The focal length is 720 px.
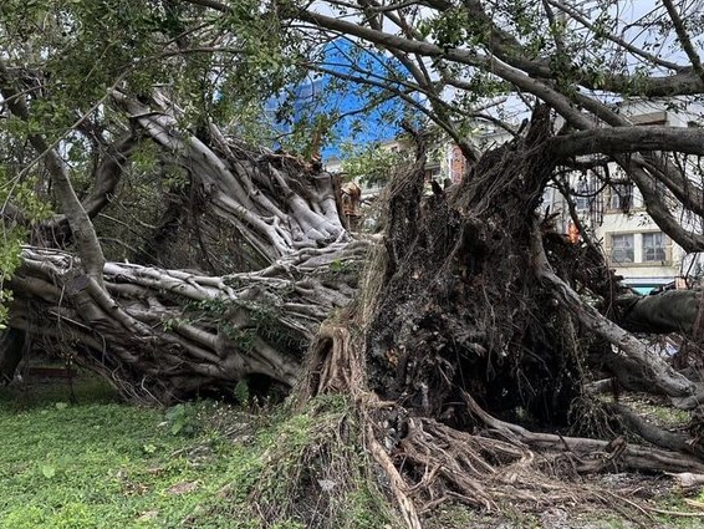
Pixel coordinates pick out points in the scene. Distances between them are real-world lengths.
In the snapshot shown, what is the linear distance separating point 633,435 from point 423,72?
13.0 ft

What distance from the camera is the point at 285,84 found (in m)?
6.77

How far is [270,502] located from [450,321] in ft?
7.97

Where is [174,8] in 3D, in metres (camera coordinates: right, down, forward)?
(-1.42, -2.06, 5.70)

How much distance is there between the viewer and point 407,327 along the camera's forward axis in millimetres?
5665

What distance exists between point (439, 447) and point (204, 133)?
633cm

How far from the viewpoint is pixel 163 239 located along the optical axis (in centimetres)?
1151

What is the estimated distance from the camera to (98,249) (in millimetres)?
7829

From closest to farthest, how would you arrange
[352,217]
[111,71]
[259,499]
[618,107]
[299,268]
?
[259,499], [111,71], [618,107], [299,268], [352,217]

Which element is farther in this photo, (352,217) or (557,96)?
(352,217)

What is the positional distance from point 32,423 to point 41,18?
4.05m

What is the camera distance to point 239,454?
17.8 feet

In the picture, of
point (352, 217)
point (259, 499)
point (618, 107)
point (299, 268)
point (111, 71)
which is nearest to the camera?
point (259, 499)

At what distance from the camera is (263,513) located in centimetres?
392

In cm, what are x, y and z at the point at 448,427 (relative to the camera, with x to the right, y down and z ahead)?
(74, 125, 557)

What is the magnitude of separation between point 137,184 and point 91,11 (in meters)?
6.08

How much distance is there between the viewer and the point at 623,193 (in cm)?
722

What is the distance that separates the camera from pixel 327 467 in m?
4.17

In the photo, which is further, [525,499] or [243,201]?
[243,201]

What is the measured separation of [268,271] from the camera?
8520mm

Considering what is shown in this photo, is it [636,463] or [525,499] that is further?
[636,463]

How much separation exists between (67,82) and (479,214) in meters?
3.44

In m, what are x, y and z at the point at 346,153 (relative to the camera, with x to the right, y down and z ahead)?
(-0.09, -1.78, 11.45)
